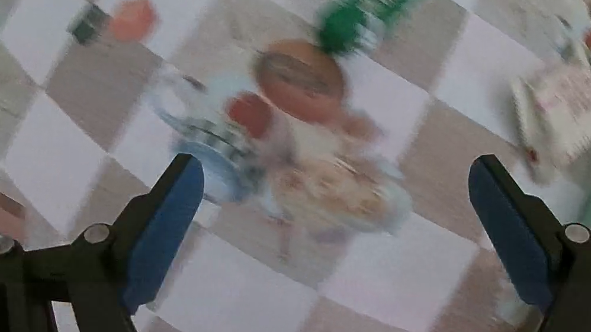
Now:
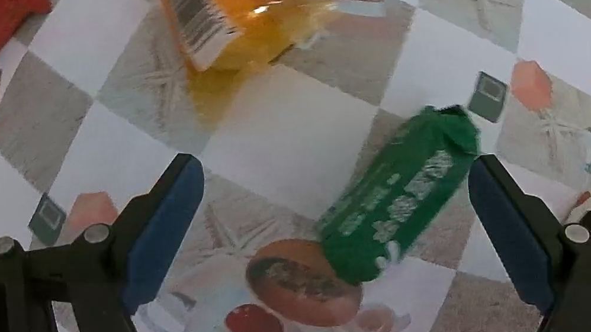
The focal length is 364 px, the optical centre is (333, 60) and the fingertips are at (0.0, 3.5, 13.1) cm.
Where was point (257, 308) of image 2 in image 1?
[255, 96]
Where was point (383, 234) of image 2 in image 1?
[363, 5]
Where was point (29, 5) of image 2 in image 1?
out of view
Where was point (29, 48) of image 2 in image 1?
out of view
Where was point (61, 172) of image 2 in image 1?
out of view
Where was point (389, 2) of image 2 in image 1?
out of view
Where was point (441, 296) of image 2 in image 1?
[414, 116]
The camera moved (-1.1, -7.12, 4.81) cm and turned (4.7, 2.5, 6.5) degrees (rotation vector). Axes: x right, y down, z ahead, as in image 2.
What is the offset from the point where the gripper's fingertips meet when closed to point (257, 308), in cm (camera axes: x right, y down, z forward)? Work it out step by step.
Match in image 1: (255, 96)
Lens distortion: too large to triangulate
Depth by eye ≈ 13.1 cm
Right of the camera ≈ -3.3 cm
Down from the camera ≈ 11.0 cm
Offset = (right, down, depth) - fingertips = (-3.3, 11.0, 13.1) - (0.0, 3.5, 13.1) = (-3.3, 7.5, 0.0) cm
Would closing now pinch that exact spot? no
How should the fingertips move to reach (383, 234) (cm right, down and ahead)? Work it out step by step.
Match in image 1: (363, 5)
Lens distortion: too large to triangulate
Depth by eye ≈ 11.5 cm
Right of the camera ≈ 1.7 cm
Down from the camera ≈ 6.0 cm
Offset = (right, down, depth) - fingertips = (1.7, 6.0, 11.5) - (0.0, 3.5, 13.1) = (1.7, 2.5, -1.6) cm
Would closing now pinch that exact spot? no
